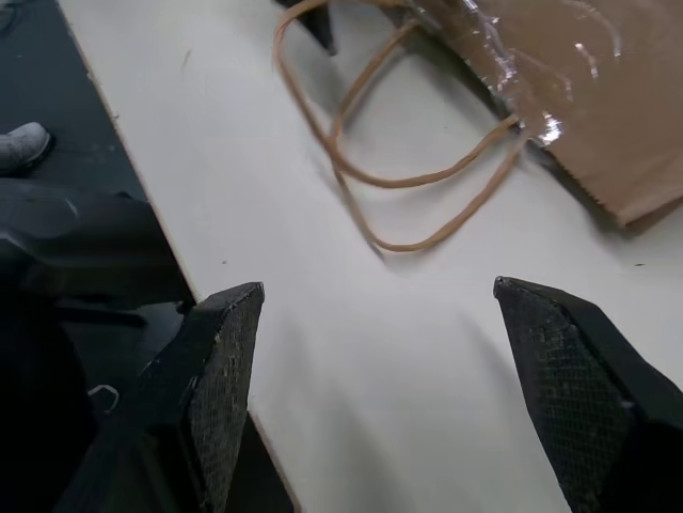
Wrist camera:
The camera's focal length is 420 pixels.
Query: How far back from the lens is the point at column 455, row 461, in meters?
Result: around 0.135 m
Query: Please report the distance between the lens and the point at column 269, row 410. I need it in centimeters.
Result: around 14.8 cm
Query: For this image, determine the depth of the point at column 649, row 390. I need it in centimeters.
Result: around 6.0 cm
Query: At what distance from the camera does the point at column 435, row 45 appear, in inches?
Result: around 7.7 in
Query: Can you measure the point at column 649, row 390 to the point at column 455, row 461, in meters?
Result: around 0.088 m
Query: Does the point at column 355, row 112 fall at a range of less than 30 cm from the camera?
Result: yes
